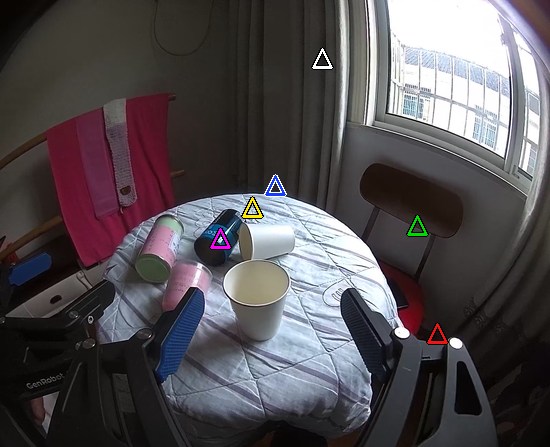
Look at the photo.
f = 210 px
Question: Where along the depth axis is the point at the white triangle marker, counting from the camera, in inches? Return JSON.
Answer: {"estimate_in": 27.5}

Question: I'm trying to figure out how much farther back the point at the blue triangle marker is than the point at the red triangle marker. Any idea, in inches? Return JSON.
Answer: {"estimate_in": 21.1}

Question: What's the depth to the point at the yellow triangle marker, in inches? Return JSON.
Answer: {"estimate_in": 22.0}

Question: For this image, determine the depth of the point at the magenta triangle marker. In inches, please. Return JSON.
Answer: {"estimate_in": 13.8}

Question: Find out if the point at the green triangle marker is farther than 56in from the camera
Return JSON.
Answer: {"estimate": false}

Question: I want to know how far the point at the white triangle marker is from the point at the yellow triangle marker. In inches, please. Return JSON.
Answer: {"estimate_in": 29.3}

